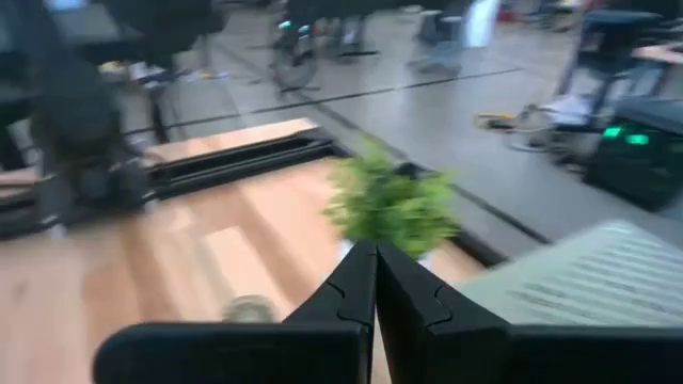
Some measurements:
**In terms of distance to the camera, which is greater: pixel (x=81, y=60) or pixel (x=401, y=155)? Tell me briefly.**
Pixel (x=401, y=155).

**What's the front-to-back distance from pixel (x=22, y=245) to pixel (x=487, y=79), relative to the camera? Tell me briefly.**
By about 3.86 meters.

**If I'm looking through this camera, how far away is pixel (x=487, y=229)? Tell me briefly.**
It's about 1.85 meters away.

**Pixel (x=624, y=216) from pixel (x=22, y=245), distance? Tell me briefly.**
Best guess: 2.62 meters.

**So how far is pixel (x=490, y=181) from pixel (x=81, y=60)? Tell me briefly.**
Around 2.30 meters, point to point.

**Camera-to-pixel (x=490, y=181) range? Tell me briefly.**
Maybe 2.28 meters.

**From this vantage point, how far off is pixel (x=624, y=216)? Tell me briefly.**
2.04 meters or so.

